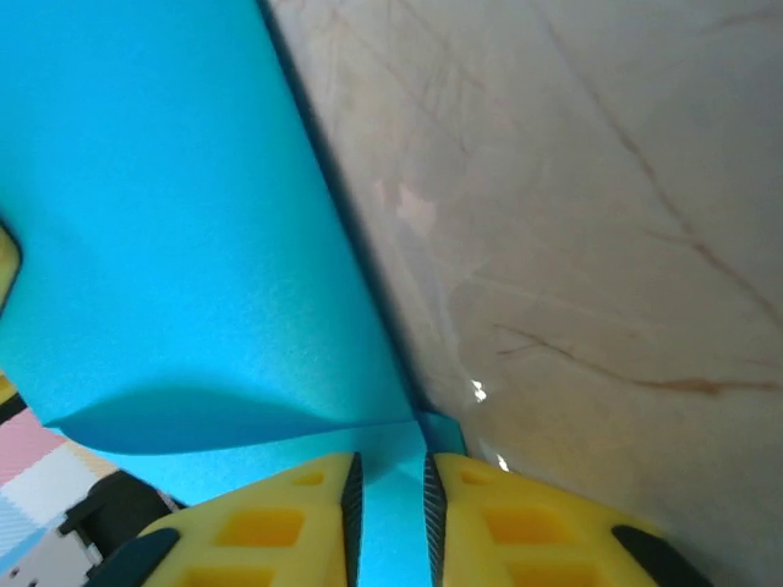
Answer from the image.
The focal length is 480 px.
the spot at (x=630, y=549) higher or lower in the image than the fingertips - Lower
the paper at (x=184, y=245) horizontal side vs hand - Left
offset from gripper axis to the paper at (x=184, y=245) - 1.5 inches left; 1.6 inches up
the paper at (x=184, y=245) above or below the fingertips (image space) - Above
